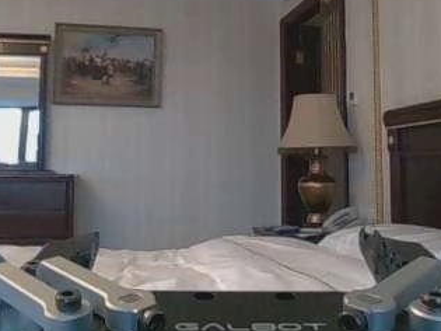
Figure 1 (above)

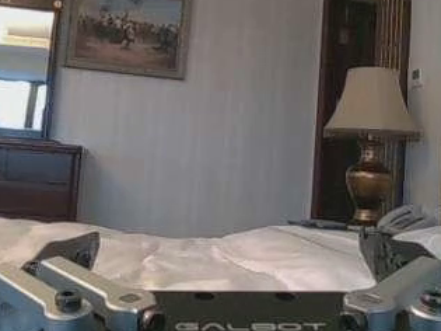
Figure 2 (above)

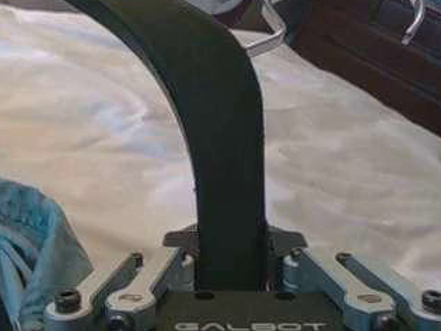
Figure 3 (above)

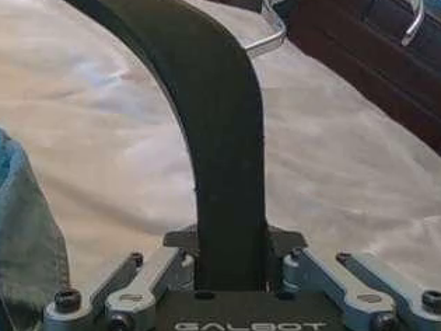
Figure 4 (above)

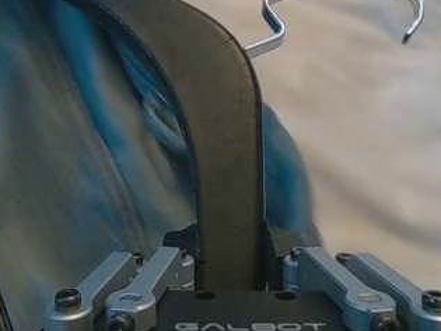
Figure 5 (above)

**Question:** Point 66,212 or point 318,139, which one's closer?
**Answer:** Point 66,212

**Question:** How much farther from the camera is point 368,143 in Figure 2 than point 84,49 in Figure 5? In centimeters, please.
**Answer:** 226 centimetres

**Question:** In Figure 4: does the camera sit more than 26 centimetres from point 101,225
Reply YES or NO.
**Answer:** YES

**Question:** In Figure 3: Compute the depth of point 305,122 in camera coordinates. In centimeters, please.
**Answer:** About 110 centimetres

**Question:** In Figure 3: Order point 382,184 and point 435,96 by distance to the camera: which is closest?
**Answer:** Point 382,184

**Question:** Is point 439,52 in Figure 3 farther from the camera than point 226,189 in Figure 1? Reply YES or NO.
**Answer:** NO

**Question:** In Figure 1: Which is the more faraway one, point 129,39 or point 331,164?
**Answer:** Point 129,39

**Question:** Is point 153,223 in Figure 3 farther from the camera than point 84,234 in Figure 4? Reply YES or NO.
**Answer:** YES

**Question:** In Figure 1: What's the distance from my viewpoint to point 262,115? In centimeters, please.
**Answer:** About 435 centimetres

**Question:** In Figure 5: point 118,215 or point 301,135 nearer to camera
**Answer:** Point 118,215

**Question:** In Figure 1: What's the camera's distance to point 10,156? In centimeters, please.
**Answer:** About 391 centimetres

